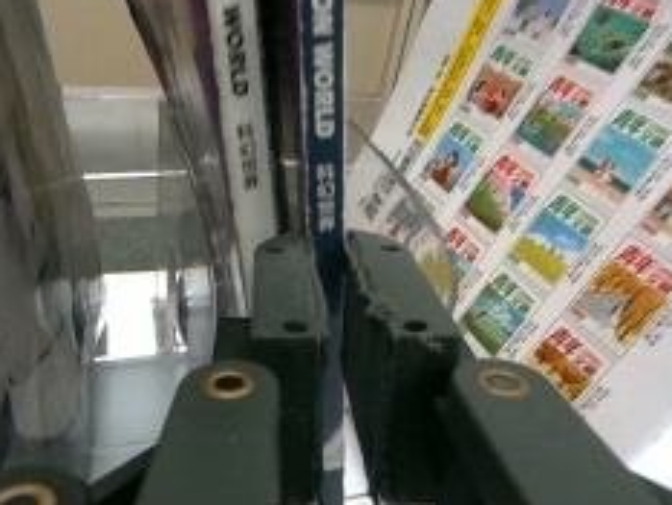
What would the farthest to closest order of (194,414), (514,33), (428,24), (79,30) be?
(79,30) > (428,24) > (514,33) > (194,414)

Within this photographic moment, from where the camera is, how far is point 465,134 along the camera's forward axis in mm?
280

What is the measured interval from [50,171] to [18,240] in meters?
0.055

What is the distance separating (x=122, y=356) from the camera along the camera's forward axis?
313 millimetres

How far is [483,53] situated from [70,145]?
0.189m

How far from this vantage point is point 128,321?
333mm

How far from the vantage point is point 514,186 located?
25.6 cm

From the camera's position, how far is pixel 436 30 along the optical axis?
292mm

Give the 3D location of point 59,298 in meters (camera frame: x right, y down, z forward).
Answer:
(-0.106, 0.018, 0.230)

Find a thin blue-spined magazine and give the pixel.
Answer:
(321,96)

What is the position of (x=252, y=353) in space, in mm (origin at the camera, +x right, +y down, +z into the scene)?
(-11, 13, 78)

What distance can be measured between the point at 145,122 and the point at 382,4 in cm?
130.9

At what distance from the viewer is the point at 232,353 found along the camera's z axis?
81mm

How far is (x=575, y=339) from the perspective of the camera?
22.7 cm

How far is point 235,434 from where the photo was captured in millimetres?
62

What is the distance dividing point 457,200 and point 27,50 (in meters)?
0.185

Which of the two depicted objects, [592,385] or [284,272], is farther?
[592,385]

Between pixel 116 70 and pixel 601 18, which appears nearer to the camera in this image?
pixel 601 18
